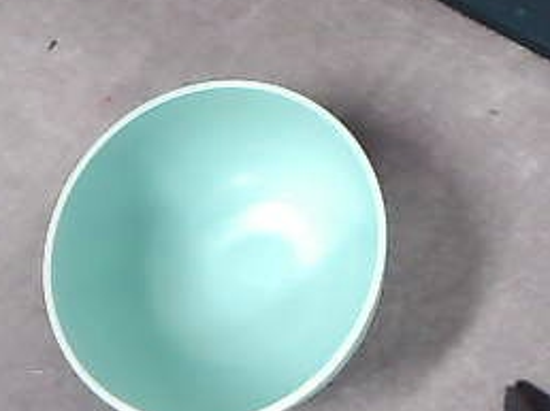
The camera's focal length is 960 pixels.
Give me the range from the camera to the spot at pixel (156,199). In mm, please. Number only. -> 363
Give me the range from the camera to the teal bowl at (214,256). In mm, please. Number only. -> 369
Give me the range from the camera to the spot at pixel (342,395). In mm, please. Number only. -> 345
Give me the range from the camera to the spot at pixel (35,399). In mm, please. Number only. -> 377
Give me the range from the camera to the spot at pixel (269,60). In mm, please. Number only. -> 397
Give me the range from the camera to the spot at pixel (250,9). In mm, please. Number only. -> 406
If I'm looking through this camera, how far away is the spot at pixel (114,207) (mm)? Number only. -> 353
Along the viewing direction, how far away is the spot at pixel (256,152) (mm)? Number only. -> 355
